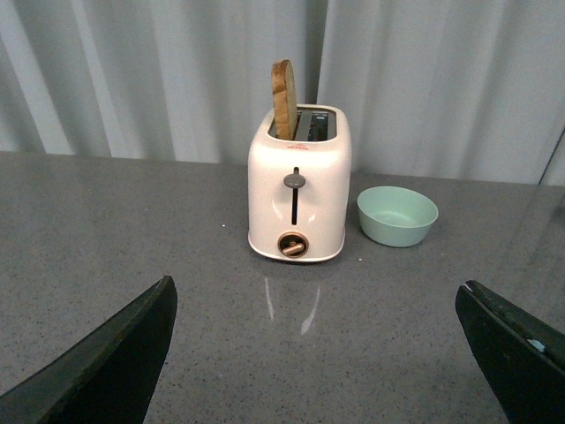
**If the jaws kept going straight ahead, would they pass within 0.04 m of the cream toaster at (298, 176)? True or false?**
False

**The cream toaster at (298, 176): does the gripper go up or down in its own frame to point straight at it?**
Down

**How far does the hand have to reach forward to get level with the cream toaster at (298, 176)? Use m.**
0.278 m

